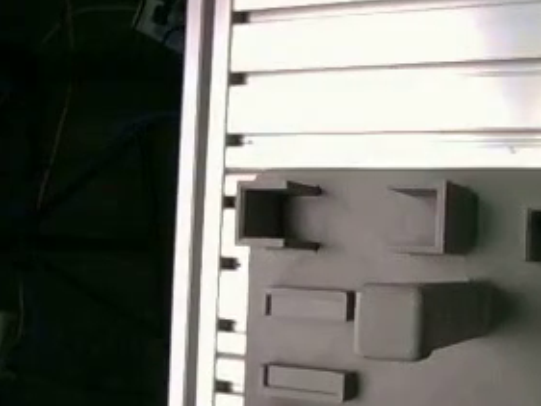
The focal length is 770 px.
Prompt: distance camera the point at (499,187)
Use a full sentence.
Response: From the lens, the point at (499,187) is about 33.3 centimetres away.

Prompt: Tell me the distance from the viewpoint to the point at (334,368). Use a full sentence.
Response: The distance between the lens and the point at (334,368) is 35.9 centimetres.

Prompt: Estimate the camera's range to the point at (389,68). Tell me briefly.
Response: The point at (389,68) sits 36.7 centimetres from the camera.

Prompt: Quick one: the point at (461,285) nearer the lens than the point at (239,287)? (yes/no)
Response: Yes

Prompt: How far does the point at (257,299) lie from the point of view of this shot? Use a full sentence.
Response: The point at (257,299) has a depth from the camera of 38.4 centimetres.

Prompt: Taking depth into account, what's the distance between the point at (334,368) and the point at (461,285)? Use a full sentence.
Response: The vector from the point at (334,368) to the point at (461,285) has a length of 9.3 centimetres.

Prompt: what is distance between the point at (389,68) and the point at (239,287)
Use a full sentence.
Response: The distance of the point at (389,68) from the point at (239,287) is about 13.3 centimetres.

